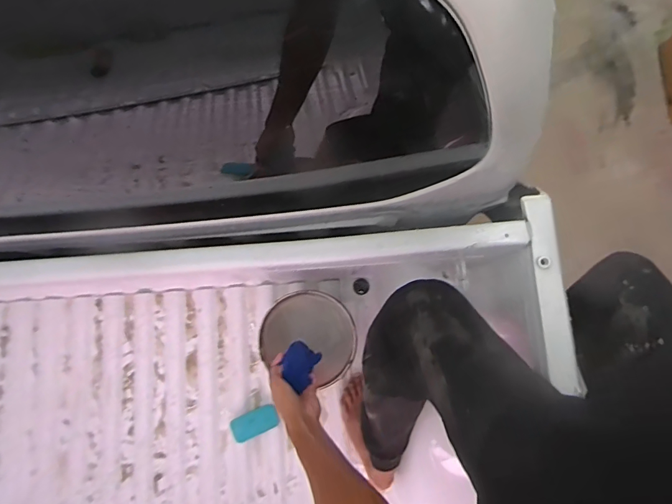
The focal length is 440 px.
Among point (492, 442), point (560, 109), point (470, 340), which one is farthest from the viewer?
point (560, 109)

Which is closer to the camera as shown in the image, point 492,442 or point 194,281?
point 492,442

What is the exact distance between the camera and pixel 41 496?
1.019 m

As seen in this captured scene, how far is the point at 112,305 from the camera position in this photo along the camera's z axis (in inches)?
44.12

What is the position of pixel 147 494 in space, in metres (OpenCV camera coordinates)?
(-0.436, 0.562, 1.027)

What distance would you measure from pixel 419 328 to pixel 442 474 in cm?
41.9

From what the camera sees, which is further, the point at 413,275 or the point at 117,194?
the point at 413,275

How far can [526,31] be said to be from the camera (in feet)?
1.131

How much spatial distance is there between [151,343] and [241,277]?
10.87 inches

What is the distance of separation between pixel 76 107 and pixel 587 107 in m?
2.255

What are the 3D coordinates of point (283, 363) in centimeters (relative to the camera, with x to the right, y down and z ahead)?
(-9.4, 20.0, 79.4)

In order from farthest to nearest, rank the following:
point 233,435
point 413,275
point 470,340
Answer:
point 233,435 > point 413,275 > point 470,340

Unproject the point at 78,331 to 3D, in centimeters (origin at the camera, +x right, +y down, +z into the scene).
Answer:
(-64.5, 20.0, 110.8)

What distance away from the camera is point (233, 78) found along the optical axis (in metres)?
1.652

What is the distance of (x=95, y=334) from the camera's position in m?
1.105

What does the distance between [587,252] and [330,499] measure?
1.992m

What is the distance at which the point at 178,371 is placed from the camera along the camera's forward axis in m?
1.105

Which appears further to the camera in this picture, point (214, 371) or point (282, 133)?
point (214, 371)

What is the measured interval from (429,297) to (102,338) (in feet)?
2.856

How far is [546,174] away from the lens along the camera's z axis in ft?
7.022

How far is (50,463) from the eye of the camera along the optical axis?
108.4cm

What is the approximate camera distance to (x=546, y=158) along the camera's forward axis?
2.151 metres

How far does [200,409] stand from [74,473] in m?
0.319
